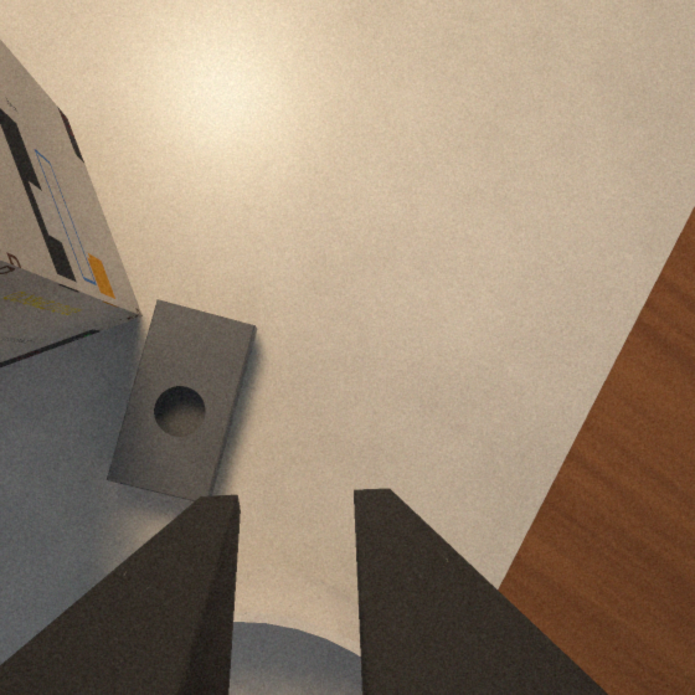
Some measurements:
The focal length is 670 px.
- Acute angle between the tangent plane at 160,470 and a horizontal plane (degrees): 0
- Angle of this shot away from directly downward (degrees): 6
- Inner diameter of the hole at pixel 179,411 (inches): 0.6
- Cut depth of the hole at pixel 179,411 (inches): 0.5
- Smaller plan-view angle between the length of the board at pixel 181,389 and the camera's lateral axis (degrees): 75
